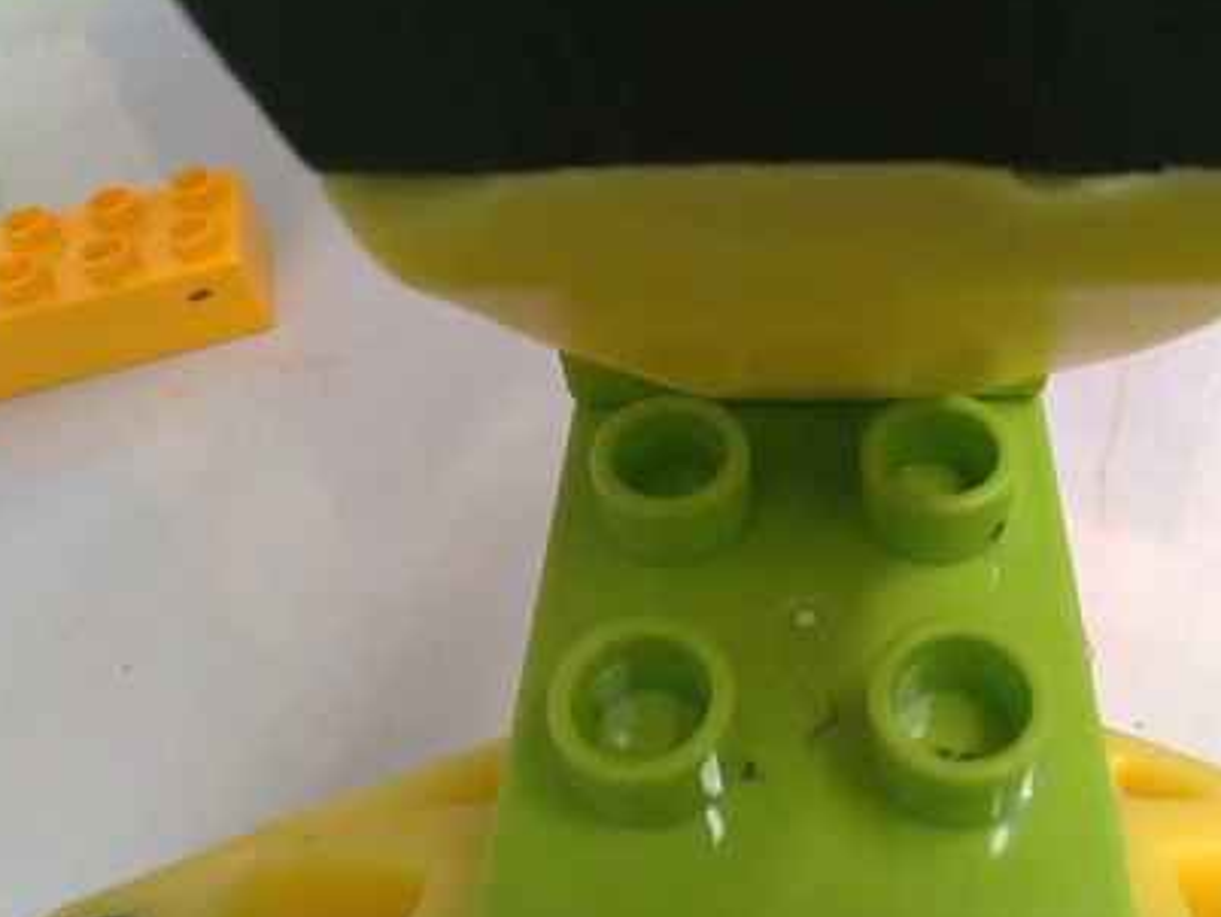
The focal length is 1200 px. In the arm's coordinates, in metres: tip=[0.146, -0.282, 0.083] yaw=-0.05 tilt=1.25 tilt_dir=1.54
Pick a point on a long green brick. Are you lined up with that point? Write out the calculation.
Long green brick: pixel (797, 627)
Where the gripper would land if lowered vertically: (811, 791)
Error right in the picture ≈ 0.001 m
Error up in the picture ≈ -0.006 m (as if seen from straight overhead; perspective puts the point's pixel above the landing spot)
Picture right, in the arm's axes = (cos(yaw), sin(yaw)) = (cos(-0.05), sin(-0.05)) = (0.999, -0.050)
Picture up, in the arm's axes = (-sin(yaw), cos(yaw)) = (0.050, 0.999)
Move = error right × picture right + error up × picture up = 0.001 × (0.999, -0.050) + (-0.006) × (0.050, 0.999) = (0.001, -0.006) m
Target = tip + move = (0.146, -0.282) + (0.001, -0.006) = (0.147, -0.288) m
Distance to move = √(0.001² + (-0.006)²) = 0.006 m
Lined up (within 0.02 m)? 0.006 < 0.02, so yes
